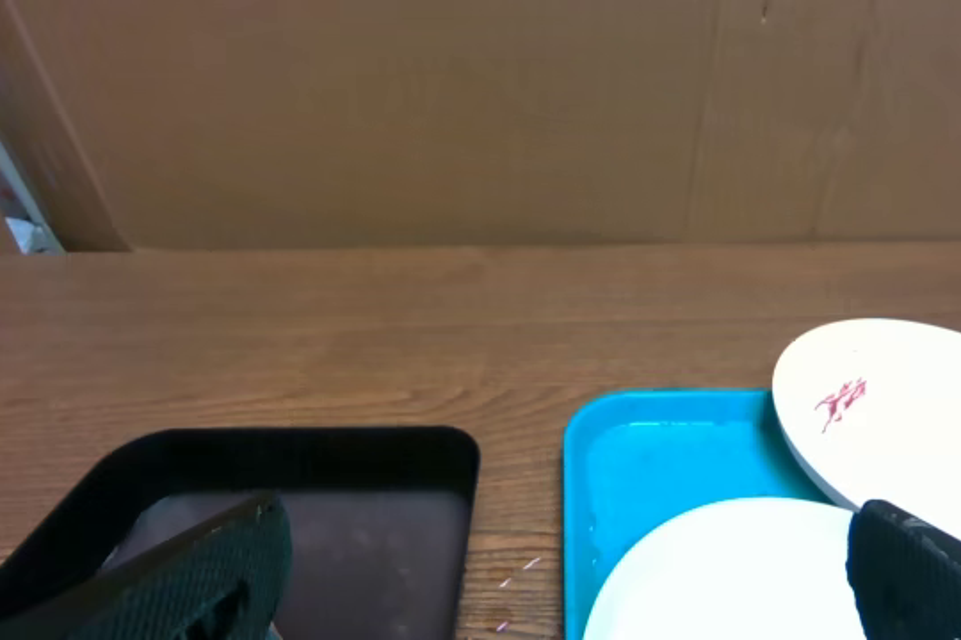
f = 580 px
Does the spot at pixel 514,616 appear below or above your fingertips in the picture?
below
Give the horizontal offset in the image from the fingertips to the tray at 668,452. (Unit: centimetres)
5.9 centimetres right
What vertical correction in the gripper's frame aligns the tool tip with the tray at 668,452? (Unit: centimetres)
14.8 centimetres down
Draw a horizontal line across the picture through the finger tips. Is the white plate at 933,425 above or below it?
above
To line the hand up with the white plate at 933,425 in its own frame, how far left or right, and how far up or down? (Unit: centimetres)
22.2 centimetres right, 13.8 centimetres down
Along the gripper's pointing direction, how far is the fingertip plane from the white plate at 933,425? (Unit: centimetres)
21.5 centimetres
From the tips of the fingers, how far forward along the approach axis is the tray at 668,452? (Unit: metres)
0.202 metres
